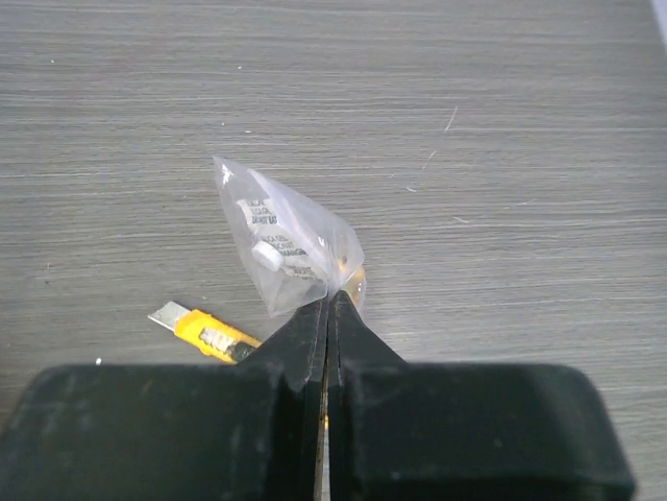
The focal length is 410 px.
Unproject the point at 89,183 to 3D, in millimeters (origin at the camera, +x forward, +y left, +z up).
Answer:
(313, 190, 52)

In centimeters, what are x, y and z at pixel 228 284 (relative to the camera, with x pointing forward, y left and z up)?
(30.1, 7.9, -2.5)

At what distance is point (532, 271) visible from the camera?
0.327 meters

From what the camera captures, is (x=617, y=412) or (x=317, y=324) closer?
(x=317, y=324)

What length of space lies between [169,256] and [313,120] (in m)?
0.161

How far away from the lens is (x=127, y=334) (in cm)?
28.5

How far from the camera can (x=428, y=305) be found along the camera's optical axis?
0.311 metres

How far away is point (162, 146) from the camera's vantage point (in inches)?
12.85

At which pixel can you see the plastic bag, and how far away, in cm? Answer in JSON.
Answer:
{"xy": [292, 235], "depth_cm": 13.5}

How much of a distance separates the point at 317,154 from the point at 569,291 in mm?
232

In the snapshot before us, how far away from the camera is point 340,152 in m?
0.340

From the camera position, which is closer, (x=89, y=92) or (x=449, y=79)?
(x=89, y=92)

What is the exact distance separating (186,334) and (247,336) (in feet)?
0.137

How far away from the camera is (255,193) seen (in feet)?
0.447

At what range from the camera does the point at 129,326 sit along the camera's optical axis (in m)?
0.287

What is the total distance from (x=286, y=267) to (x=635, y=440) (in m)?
0.317

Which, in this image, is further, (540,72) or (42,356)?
(540,72)

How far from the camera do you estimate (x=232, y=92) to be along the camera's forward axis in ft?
1.135
